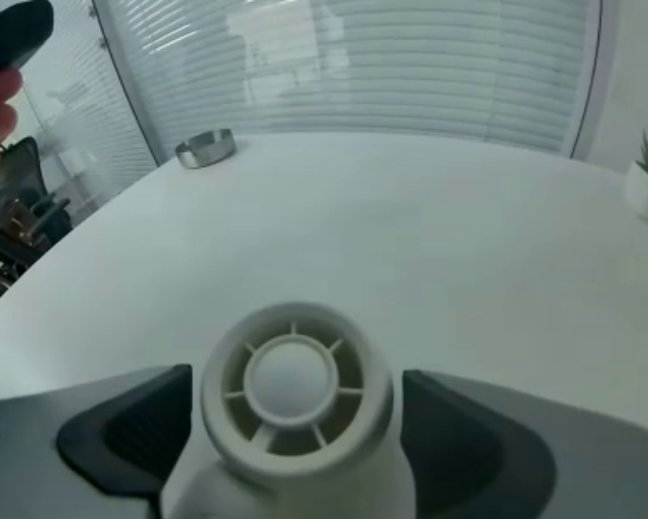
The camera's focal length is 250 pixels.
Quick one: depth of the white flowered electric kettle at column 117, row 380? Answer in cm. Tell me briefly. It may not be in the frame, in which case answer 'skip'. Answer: skip
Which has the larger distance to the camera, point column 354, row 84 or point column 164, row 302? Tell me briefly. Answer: Point column 354, row 84, it's more distant.
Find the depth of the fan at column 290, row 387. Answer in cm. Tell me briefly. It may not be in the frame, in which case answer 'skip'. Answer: Somewhere near 7.6 centimeters.
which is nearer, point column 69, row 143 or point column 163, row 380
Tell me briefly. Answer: Should be point column 163, row 380.
